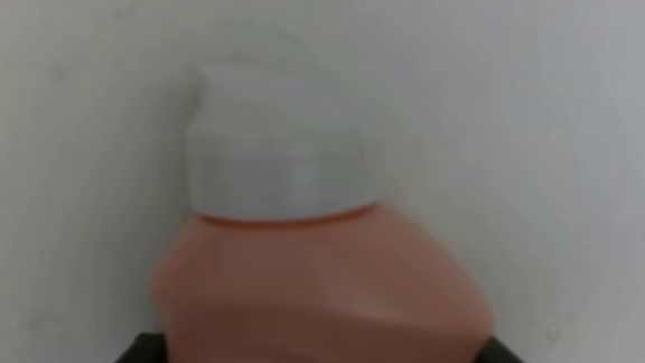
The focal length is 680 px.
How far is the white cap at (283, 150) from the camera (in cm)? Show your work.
True span ≈ 2.5 cm
Opposite edges: (283, 73), (283, 220)
Span in pixels = 220 − 73 = 147 px
Depth = focal length × true span / span in pixels = 680 × 2.5 / 147 = 11.6 cm
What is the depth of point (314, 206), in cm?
11.4
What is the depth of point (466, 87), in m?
0.113
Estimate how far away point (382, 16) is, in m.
0.112
